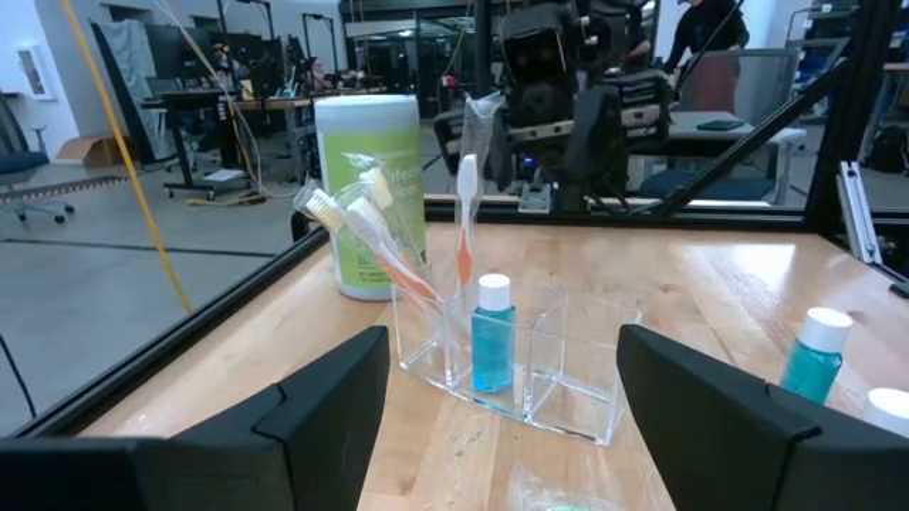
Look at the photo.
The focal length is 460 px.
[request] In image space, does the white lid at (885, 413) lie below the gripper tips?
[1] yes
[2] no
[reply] 1
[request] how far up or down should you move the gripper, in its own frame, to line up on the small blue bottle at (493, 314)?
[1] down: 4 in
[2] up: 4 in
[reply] 1
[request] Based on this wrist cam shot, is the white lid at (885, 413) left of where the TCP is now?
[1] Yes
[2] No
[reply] 2
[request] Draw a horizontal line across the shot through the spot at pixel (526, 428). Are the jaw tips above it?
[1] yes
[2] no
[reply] 1
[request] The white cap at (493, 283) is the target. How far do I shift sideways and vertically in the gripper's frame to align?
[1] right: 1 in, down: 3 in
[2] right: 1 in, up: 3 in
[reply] 1
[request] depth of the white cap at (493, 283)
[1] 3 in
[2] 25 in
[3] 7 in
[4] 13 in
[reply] 4
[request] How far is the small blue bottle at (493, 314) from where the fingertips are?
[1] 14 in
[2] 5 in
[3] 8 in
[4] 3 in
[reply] 3
